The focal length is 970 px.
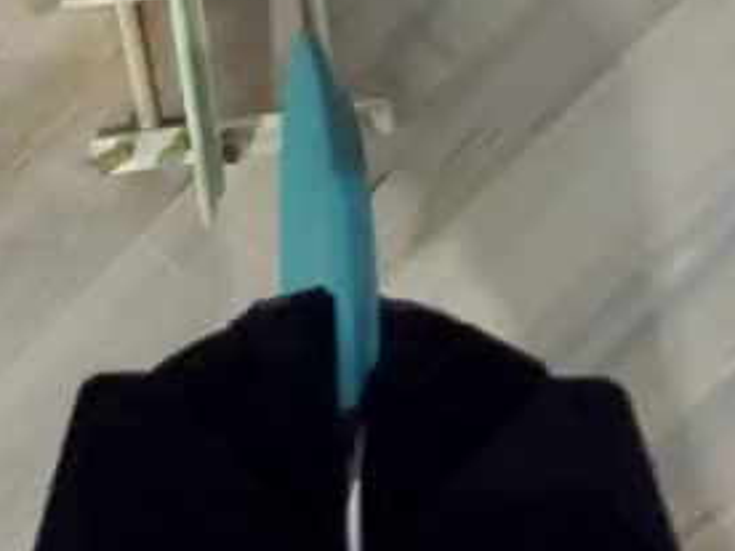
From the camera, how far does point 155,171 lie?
417mm

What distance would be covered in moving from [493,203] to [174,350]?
0.157 meters

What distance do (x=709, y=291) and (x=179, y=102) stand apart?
24.9cm

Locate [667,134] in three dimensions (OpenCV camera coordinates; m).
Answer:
(0.130, -0.061, 0.424)

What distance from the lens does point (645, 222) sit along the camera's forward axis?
0.434 meters

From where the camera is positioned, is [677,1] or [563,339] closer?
[677,1]

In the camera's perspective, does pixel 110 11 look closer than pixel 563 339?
Yes

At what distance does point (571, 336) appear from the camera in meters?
0.446

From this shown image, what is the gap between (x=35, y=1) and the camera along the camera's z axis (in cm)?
39.6

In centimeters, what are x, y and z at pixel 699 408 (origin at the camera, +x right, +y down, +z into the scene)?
(15.4, 6.2, 45.9)

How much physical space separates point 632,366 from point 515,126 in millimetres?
125

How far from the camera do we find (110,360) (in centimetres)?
43.8

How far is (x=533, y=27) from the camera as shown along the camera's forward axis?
1.344ft

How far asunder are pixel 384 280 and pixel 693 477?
17.7cm

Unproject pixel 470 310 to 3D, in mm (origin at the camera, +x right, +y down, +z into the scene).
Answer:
(46, 15, 441)

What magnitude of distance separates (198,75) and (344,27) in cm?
12.0

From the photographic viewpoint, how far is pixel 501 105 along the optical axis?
1.369 feet

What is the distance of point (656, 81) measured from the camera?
418 millimetres

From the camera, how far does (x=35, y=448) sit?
0.448m

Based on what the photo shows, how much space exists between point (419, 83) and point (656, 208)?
119 millimetres
